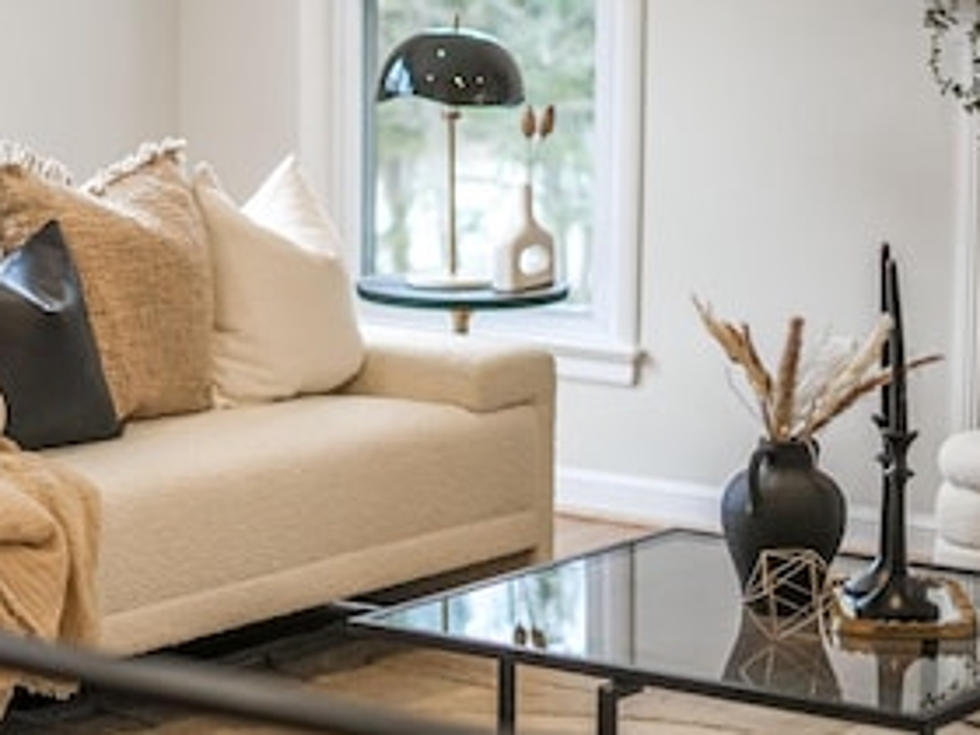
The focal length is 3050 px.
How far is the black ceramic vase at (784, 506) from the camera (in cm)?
447.7
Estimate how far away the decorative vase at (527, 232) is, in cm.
648.4
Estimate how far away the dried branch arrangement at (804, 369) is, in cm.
452.7
